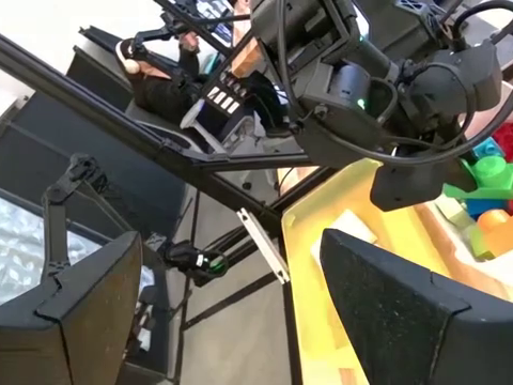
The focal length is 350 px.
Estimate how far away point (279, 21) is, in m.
0.284
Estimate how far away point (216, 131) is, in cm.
201.5
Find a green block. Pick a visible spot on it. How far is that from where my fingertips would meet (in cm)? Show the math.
Where the fingertips would meet: at (239, 249), depth ≈ 10.9 cm
Green block: at (498, 175), depth ≈ 34.7 cm
Forward = object depth − fingertip depth = 34.7 − 10.9 = 23.8 cm
Right of the fingertips ≈ 28.6 cm
Down from the fingertips ≈ -3.3 cm
Straight-line distance = √(forward² + right² + down²) = √(23.8² + 28.6² + (-3.3)²) = 37.4 cm
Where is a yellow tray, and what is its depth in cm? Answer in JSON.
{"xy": [329, 362], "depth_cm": 42.5}
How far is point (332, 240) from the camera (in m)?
0.099
